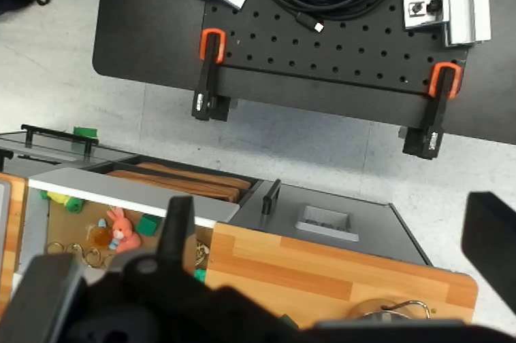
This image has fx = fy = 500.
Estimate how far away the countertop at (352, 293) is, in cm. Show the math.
Real span ~ 39.4 cm
Opposite edges: (207, 263), (471, 319)
Span in pixels = sqrt((471 - 207)**2 + (319 - 263)**2) = 270 px
Distance from the camera = focal length * real span / span in pixels = 500 * 39.4 / 270 = 73.0 cm
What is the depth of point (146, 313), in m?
0.102
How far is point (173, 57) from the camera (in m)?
0.631
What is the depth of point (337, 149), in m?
1.280
